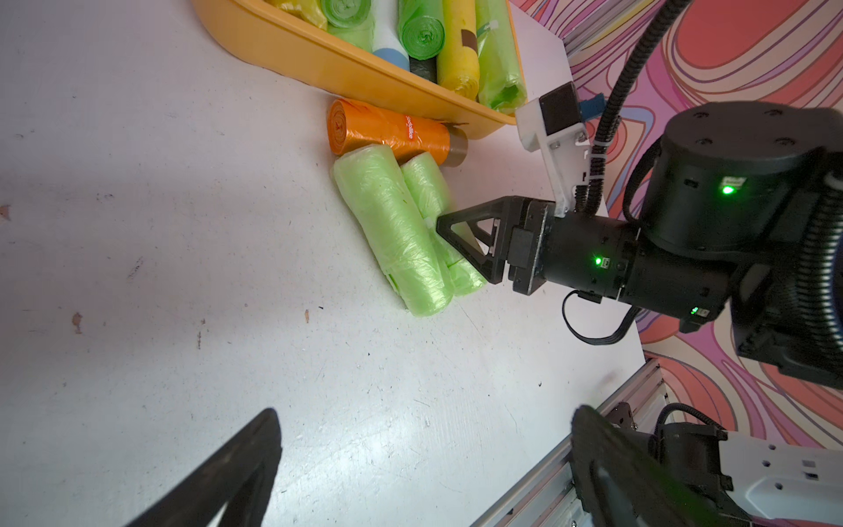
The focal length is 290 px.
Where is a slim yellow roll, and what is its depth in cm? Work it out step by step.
Location: (458, 66)
Edges: (441, 50), (476, 49)
Apparent size = sqrt((476 - 441)^2 + (50 - 49)^2) = 35 px
True size: about 3.4 cm
Depth = focal length * true size / apparent size = 290 * 3.4 / 35 = 28.2 cm
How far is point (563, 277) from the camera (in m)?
0.232
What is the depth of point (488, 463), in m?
0.311
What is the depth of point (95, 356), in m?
0.162
